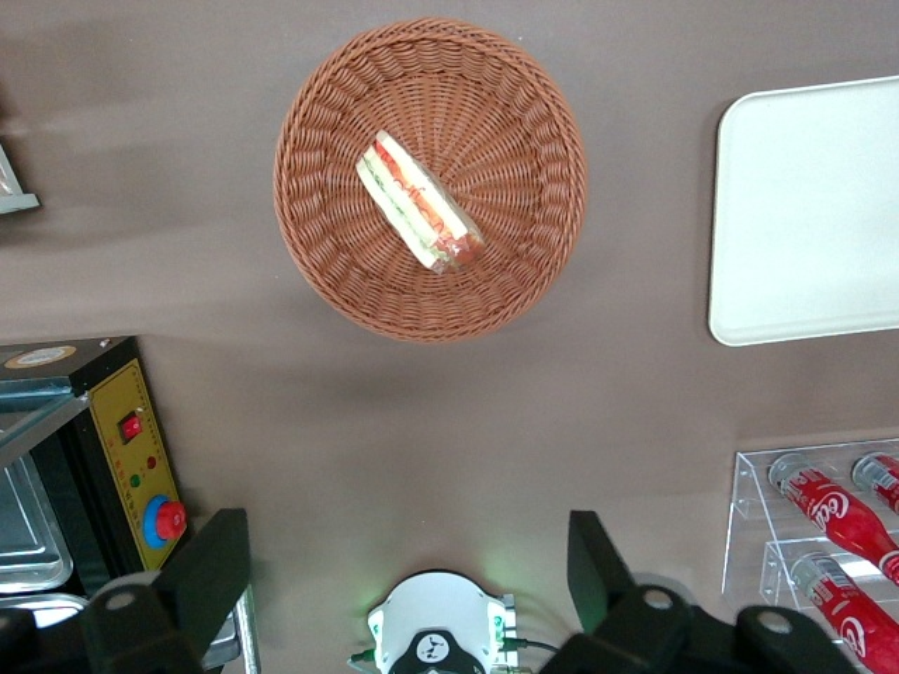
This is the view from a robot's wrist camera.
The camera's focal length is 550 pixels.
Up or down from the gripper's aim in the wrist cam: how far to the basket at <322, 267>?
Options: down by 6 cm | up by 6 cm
up by 6 cm

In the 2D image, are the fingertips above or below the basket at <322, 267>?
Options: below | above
below

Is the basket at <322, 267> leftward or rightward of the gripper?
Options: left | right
left

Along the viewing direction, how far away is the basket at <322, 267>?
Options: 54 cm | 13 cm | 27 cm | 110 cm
54 cm

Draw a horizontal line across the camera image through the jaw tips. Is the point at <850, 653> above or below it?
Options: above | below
below

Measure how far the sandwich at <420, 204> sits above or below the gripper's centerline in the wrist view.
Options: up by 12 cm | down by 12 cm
up by 12 cm

